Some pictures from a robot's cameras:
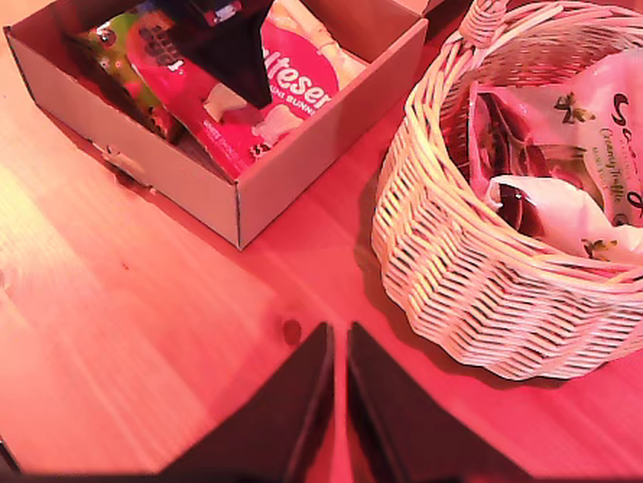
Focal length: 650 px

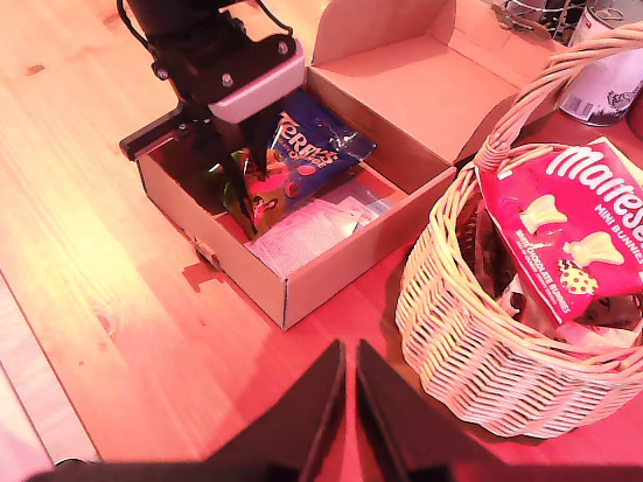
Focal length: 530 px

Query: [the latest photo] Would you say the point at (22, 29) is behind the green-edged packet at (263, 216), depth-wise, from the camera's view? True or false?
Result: true
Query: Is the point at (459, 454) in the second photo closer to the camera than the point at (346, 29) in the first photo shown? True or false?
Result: true
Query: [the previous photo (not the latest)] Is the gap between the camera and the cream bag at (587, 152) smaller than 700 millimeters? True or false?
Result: true
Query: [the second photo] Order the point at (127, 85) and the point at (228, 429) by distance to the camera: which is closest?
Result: the point at (228, 429)
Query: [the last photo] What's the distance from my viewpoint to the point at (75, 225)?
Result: 469 millimeters
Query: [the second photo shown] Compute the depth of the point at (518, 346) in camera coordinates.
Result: 283 millimeters
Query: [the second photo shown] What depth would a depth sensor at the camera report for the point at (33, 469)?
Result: 339 millimeters
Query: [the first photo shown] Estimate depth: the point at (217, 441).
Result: 88 millimeters
